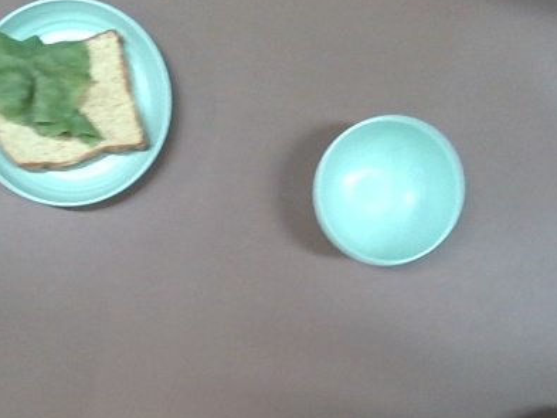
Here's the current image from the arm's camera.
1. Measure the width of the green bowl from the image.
13.8 centimeters
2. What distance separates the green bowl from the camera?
54.7 centimeters
